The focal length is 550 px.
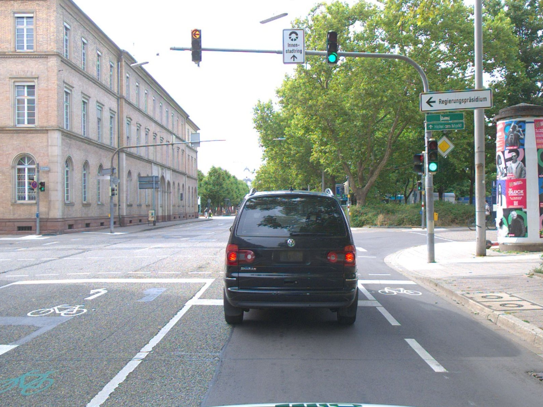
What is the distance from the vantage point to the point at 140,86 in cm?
5097

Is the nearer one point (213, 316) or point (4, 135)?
point (213, 316)

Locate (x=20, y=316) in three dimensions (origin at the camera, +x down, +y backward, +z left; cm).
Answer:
(153, -790, 355)

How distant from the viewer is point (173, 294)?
9.65 m

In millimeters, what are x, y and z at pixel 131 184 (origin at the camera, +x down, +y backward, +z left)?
(-1562, -47622, 12016)

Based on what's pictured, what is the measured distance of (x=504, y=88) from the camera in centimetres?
3491

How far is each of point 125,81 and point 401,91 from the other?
2398 cm

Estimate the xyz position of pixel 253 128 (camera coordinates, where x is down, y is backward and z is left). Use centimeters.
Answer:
(-769, -5891, 190)

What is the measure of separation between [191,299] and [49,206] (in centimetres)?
2629

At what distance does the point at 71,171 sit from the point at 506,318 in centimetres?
3207

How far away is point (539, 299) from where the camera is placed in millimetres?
8291

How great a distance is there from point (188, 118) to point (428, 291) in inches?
2684

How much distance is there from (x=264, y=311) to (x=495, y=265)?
835cm

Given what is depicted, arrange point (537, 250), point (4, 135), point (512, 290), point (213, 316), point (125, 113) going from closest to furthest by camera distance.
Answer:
point (213, 316), point (512, 290), point (537, 250), point (4, 135), point (125, 113)

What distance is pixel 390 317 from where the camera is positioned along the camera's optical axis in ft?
25.1

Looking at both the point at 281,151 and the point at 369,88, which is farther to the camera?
the point at 281,151

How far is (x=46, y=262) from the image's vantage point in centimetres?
1647

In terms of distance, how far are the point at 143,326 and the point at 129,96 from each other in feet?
141

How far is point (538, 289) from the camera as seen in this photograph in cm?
902

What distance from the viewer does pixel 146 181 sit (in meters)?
49.0

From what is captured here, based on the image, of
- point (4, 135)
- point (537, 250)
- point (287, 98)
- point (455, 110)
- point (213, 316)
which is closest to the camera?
point (213, 316)

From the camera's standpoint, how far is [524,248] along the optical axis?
51.9 feet

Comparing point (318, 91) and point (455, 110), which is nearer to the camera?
point (455, 110)
